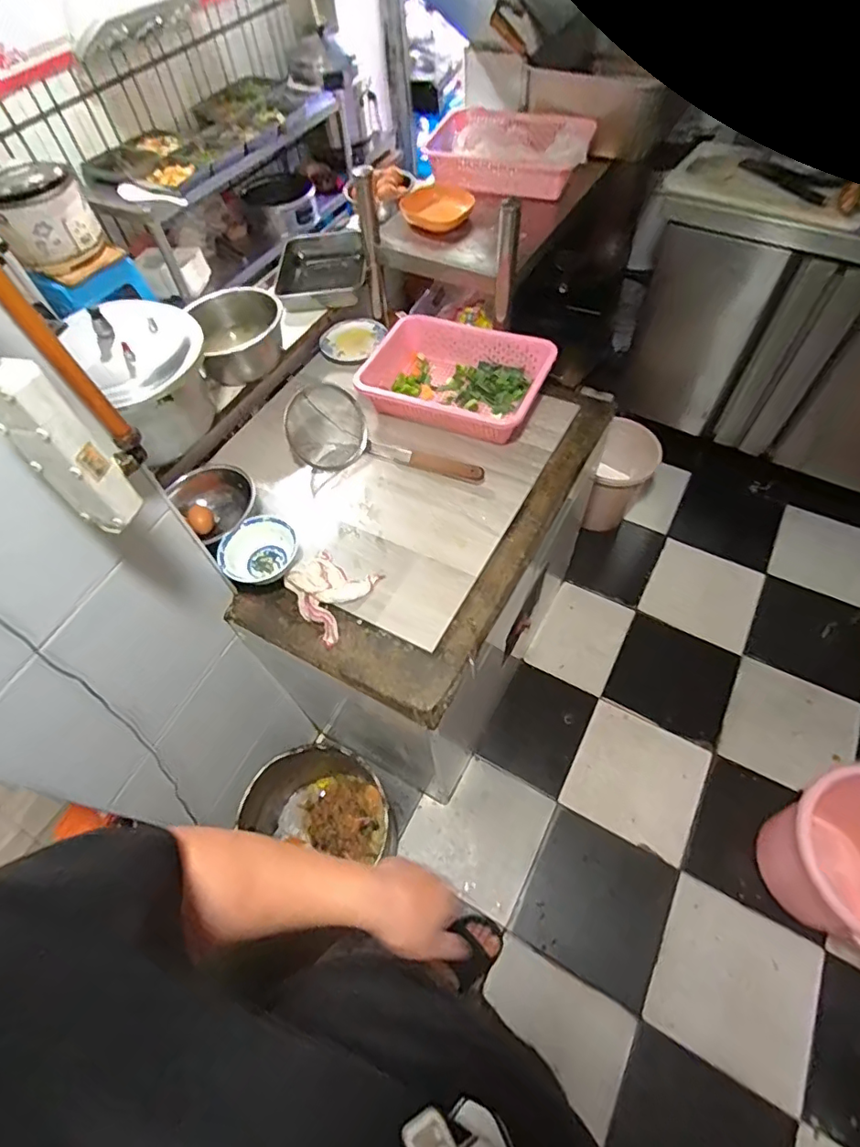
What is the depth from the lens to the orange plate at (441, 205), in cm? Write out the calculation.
Edges: (399, 206), (474, 206)
Physical size across the view ≈ 16.1 cm
Size in the image = 474 - 399 = 75 px
Focal length ≈ 540 px
Depth = focal length · physical size / size in the image = 540 · 16.1 / 75 = 115.9 cm
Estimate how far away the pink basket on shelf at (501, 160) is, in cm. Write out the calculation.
Edges: (425, 146), (587, 159)
Physical size across the view ≈ 36.0 cm
Size in the image = √((587 - 425)² + (159 - 146)²) = 163 px
Depth = focal length · physical size / size in the image = 540 · 36.0 / 163 = 119.3 cm
